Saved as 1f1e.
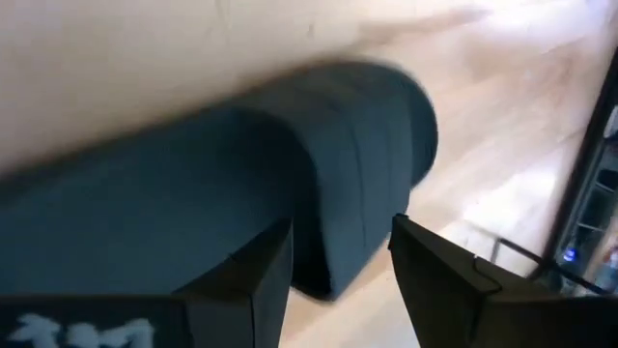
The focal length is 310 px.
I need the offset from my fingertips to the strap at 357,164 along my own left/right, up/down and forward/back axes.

right: 0.9 centimetres; up: 1.4 centimetres; forward: 3.1 centimetres

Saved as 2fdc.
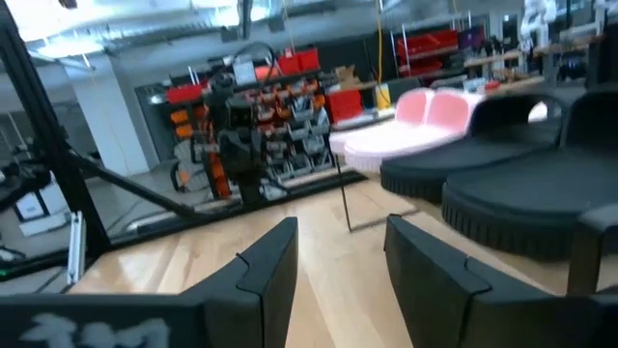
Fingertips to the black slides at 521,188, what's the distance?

12.3 centimetres

